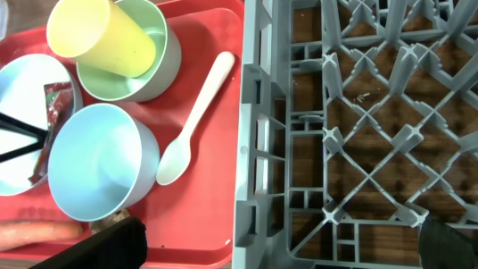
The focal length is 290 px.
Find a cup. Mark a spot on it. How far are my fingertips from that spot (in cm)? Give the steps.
Where the fingertips would meet: at (281, 231), depth ≈ 9.5 cm
Cup: at (94, 36), depth ≈ 29.4 cm
Ahead = object depth − fingertip depth = 29.4 − 9.5 = 19.9 cm
Right of the fingertips ≈ -19.1 cm
Down from the fingertips ≈ -12.6 cm
Total distance = √(ahead² + right² + down²) = √(19.9² + (-19.1)² + (-12.6)²) = 30.3 cm
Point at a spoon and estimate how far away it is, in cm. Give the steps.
Pixel: (176, 158)
Edge pixels: (163, 184), (229, 53)
Size in pixels = √((229 − 163)² + (184 − 53)²) = 147 px
True size ≈ 15.7 cm
Depth = focal length × true size / size in pixels = 290 × 15.7 / 147 = 31.0 cm
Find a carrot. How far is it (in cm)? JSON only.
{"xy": [20, 232], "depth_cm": 32.8}
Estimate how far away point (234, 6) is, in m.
0.34
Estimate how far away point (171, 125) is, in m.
0.33
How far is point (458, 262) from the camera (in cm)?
7.5
